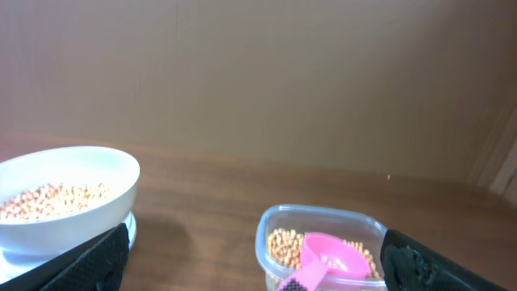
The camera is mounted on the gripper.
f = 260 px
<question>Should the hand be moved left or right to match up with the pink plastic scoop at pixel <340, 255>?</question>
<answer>I'm going with right.</answer>
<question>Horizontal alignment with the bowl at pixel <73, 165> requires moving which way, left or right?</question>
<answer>Left!</answer>
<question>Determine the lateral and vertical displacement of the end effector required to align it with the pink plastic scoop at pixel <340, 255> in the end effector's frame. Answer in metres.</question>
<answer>You'd move 0.101 m to the right and 0.180 m down.</answer>
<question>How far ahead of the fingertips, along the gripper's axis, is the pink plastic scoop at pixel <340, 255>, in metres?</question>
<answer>0.160 m along the approach axis.</answer>
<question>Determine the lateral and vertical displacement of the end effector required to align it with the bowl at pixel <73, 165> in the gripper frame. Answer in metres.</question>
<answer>Aligning the claw with the bowl at pixel <73, 165> in the gripper's own frame takes 0.263 m to the left and 0.109 m down.</answer>
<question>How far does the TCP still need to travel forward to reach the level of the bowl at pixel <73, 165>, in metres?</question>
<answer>Something like 0.252 m.</answer>
